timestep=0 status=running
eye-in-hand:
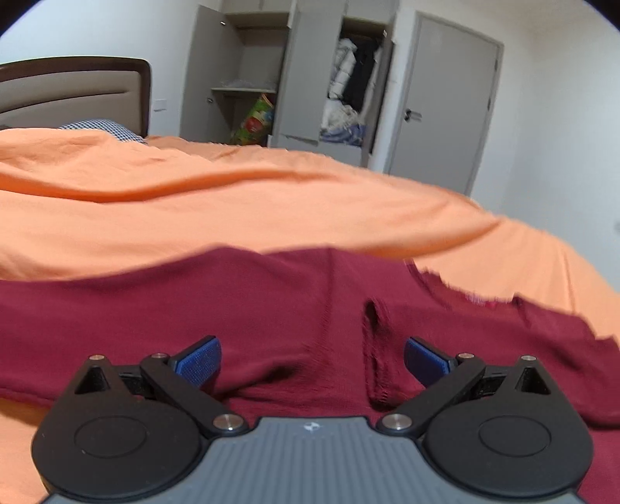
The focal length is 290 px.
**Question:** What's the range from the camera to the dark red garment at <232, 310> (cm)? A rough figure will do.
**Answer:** 19 centimetres.

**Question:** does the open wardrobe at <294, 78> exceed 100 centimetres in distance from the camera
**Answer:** Yes.

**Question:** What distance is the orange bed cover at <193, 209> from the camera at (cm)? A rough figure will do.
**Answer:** 36 centimetres.

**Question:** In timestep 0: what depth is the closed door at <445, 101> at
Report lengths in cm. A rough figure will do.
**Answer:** 211 centimetres.

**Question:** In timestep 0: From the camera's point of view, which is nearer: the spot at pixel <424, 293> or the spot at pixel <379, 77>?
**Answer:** The spot at pixel <424, 293>.

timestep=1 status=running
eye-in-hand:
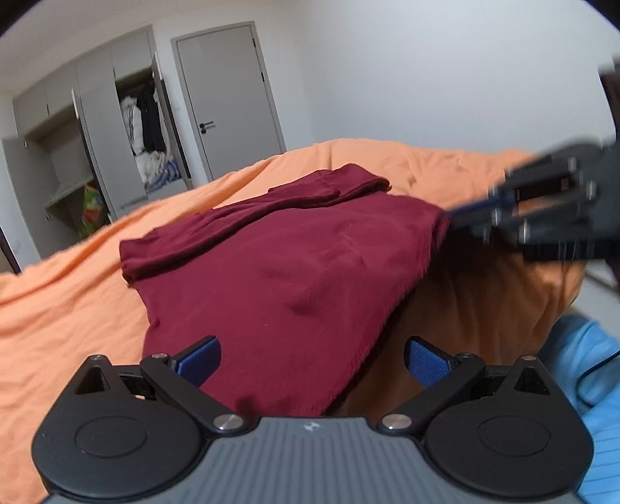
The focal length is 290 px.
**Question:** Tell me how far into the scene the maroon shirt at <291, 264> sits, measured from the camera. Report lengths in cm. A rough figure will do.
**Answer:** 26 centimetres.

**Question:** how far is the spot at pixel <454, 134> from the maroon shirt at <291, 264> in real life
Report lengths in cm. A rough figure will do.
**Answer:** 169 centimetres.

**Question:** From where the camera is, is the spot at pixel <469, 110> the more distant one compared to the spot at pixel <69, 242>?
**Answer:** No.

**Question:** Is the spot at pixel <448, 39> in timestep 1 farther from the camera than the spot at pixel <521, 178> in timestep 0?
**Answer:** No.

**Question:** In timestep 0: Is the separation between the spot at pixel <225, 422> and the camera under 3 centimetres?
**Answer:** No.

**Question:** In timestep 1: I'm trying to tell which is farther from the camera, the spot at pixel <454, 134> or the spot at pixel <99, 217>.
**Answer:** The spot at pixel <99, 217>.

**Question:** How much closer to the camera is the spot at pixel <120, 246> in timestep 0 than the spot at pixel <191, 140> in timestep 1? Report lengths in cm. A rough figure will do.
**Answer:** 224 centimetres.

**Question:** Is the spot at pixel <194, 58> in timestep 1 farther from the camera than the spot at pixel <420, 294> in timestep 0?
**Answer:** Yes.

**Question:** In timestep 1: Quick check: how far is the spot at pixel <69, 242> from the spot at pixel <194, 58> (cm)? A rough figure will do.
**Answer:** 235 centimetres.

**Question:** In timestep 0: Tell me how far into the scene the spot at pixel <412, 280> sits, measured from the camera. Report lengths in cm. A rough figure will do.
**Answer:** 27 centimetres.

